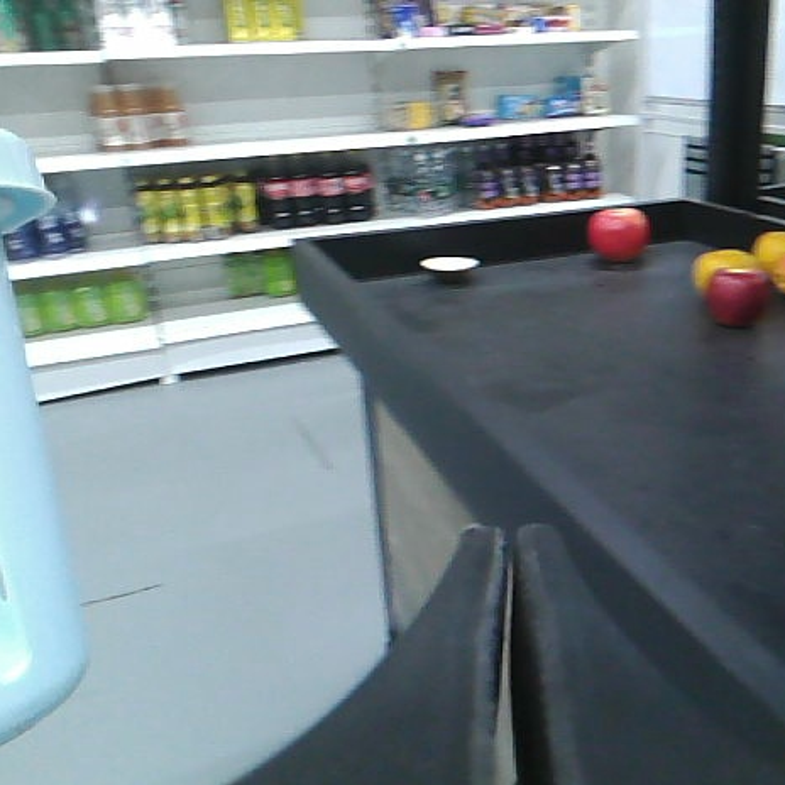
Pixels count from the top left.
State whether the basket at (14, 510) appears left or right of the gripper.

left

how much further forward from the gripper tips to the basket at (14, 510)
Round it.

about 10 centimetres

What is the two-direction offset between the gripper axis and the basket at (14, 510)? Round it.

left by 13 centimetres / down by 4 centimetres

